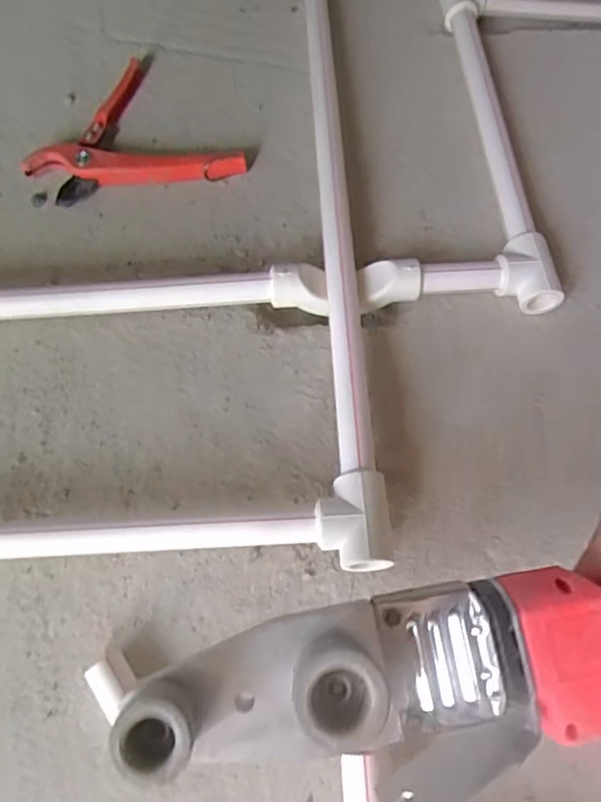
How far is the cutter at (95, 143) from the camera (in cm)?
57.2
